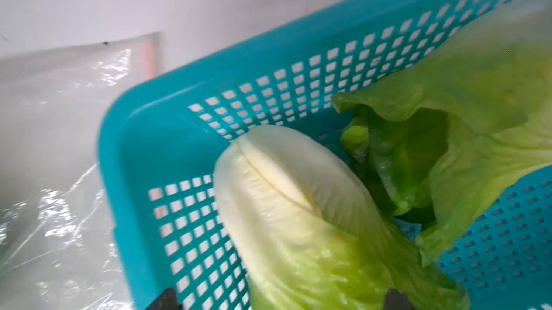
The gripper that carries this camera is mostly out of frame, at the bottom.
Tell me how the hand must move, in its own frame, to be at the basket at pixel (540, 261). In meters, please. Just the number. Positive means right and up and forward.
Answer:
(+0.221, -0.077, +0.093)
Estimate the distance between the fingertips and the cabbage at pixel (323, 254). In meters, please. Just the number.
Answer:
0.049
